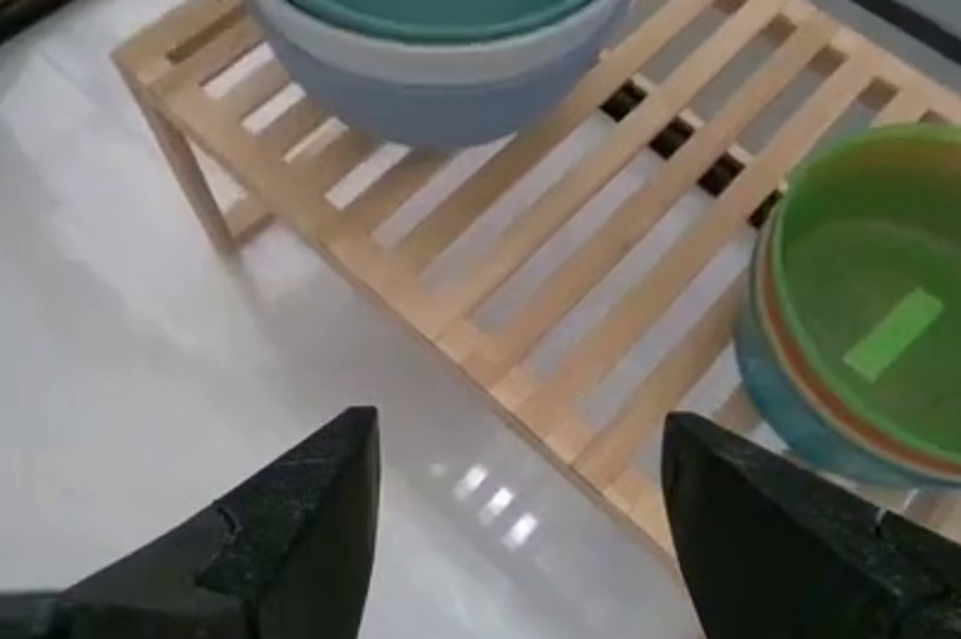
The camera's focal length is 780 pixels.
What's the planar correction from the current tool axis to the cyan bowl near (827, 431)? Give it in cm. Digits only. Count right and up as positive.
[+10.7, -6.5]
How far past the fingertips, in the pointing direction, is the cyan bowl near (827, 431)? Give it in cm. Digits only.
11.8
